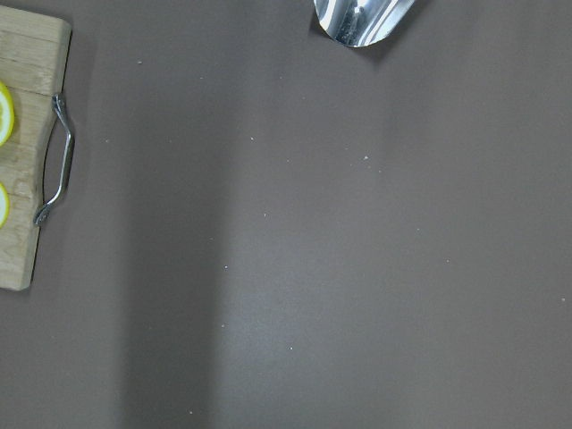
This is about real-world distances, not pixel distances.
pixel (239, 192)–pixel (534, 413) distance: 0.350 m
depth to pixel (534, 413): 0.394 m
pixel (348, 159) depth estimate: 0.370 m
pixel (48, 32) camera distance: 0.344 m
